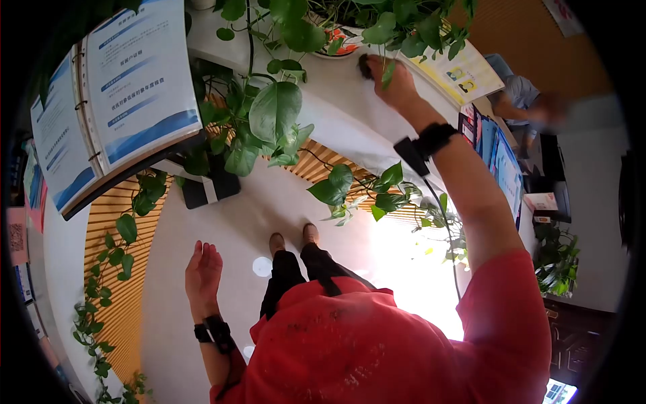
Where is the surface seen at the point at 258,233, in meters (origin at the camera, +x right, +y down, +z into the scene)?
(-0.363, 0.186, 1.130)

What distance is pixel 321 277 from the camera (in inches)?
16.06

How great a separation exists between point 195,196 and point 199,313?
0.899 m

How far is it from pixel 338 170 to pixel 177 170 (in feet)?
3.129

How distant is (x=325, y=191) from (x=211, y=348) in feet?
1.720

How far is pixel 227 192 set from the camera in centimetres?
106.5

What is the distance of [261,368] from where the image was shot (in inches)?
6.46

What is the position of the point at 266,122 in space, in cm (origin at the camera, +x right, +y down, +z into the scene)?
(-7.6, -10.6, 26.4)

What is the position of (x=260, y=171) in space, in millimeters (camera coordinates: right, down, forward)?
(-350, -160, 1125)

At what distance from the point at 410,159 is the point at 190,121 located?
1.179 feet

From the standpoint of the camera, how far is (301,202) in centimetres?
120.1

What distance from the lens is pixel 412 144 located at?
28.9 centimetres

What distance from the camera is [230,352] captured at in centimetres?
25.0

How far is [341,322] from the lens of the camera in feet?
0.637

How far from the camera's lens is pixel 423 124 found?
0.262 meters

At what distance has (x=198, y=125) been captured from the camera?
273mm
